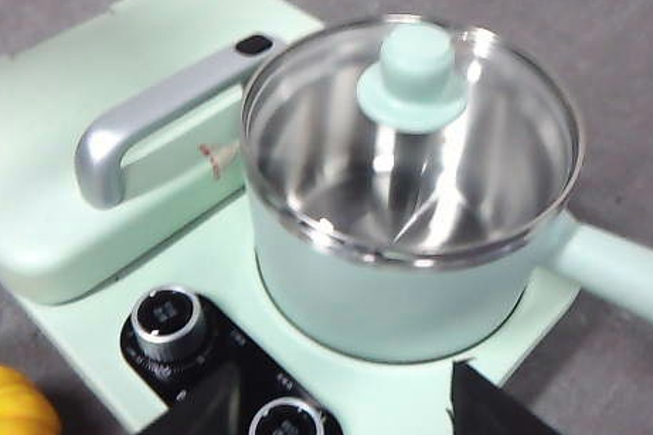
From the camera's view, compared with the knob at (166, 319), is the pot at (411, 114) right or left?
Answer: right
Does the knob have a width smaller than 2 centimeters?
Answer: no
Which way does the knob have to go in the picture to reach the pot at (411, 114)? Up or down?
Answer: up
